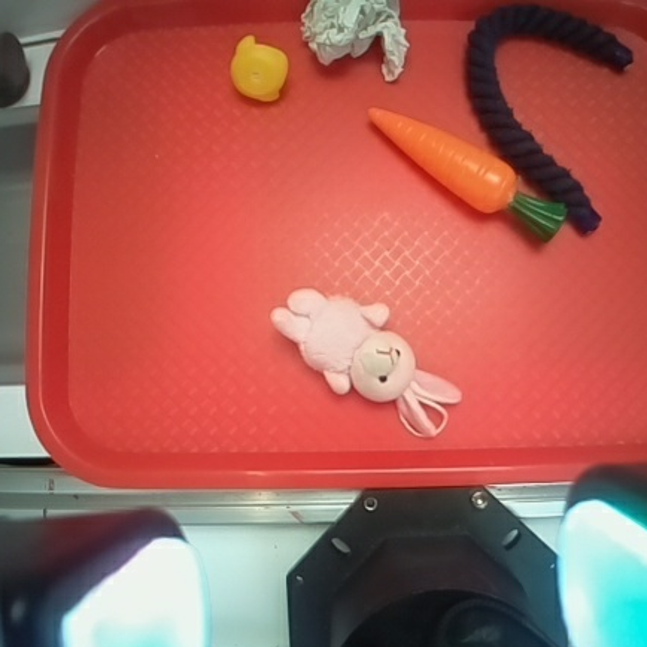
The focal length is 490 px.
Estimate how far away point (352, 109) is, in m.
0.292
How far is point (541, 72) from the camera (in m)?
0.297
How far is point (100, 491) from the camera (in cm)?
27.7
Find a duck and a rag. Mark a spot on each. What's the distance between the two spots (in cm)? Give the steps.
Duck: pixel (260, 70), depth ≈ 27.1 cm
Rag: pixel (354, 30), depth ≈ 26.1 cm
Gap across the image ≈ 5.6 cm
Depth gap = 27.1 - 26.1 = 1.0 cm
Distance = √(gap across the image² + depth gap²) = √(5.6² + 1.0²) = 5.7 cm
